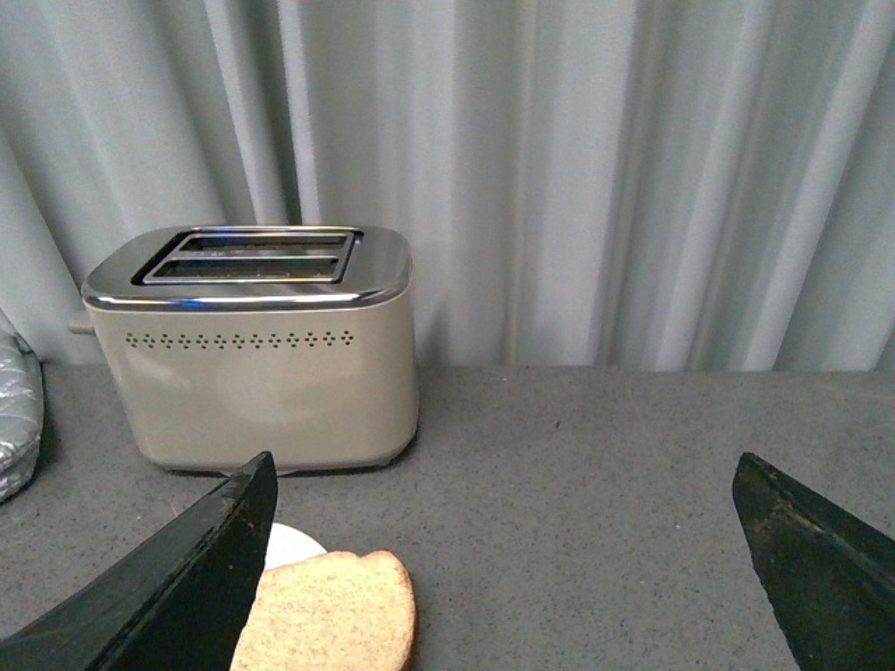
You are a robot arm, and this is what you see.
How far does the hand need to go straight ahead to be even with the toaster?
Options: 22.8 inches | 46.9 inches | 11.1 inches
11.1 inches
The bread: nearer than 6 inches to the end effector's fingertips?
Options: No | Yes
No
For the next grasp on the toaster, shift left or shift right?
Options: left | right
left
